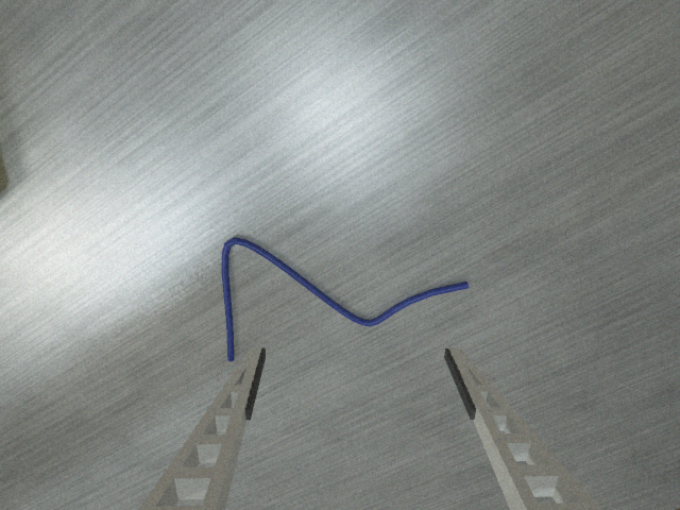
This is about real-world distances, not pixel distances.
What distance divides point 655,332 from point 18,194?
0.312 meters

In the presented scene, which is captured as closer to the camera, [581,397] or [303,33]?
[303,33]

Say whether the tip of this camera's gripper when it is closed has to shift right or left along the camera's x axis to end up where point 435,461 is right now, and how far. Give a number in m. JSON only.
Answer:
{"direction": "right", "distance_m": 0.052}

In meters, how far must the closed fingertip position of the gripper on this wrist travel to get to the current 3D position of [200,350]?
0.099

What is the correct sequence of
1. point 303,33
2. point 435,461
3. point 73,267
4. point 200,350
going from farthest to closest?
point 435,461
point 200,350
point 73,267
point 303,33

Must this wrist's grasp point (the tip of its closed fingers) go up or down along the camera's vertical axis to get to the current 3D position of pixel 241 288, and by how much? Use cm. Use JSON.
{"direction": "up", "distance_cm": 2.1}

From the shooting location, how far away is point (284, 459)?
0.249m

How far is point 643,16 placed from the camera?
5.90 inches

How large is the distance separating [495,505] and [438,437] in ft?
0.250

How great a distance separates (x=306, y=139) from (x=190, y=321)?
0.109 meters

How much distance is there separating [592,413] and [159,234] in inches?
9.96

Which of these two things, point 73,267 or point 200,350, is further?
point 200,350

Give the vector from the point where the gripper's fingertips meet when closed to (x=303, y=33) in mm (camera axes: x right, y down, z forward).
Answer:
(-20, -121, -4)

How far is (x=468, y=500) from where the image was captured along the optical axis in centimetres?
26.5

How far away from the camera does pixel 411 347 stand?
214 millimetres

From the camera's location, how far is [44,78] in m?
0.159

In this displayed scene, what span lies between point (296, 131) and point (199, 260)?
0.077 m

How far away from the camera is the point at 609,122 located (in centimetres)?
16.6

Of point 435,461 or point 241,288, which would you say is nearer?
point 241,288

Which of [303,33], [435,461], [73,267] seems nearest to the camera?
[303,33]

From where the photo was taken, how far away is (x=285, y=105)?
163 mm

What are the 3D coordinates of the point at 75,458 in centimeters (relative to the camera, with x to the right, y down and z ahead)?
(-16.2, 12.5, 24.9)

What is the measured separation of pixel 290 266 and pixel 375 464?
14.4cm

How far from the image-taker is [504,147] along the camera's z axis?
6.69 inches

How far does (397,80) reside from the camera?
0.159 meters

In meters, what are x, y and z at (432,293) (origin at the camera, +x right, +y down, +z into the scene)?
(0.045, 0.019, 0.196)

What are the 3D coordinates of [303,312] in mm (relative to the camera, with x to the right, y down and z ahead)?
(-18, 29, 205)
